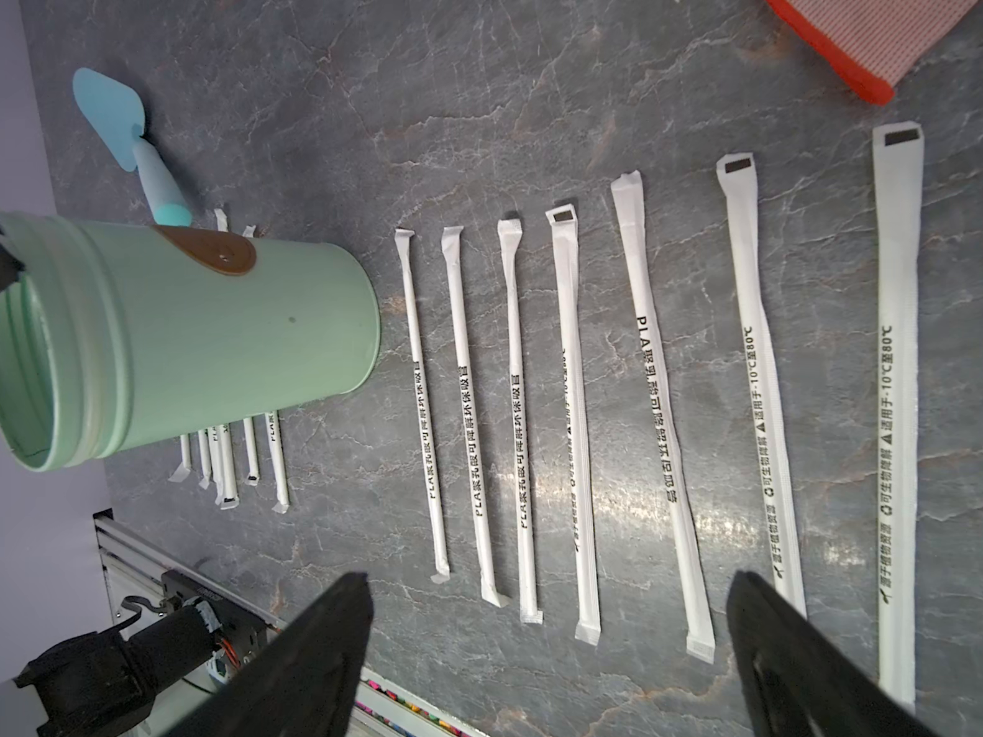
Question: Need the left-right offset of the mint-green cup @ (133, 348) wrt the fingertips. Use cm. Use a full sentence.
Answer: Compared with the fingertips, the mint-green cup @ (133, 348) sits off to the side by 17.6 centimetres left.

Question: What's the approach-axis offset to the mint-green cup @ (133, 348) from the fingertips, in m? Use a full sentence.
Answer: The along-axis distance from the fingertips to the mint-green cup @ (133, 348) works out to 0.097 metres.

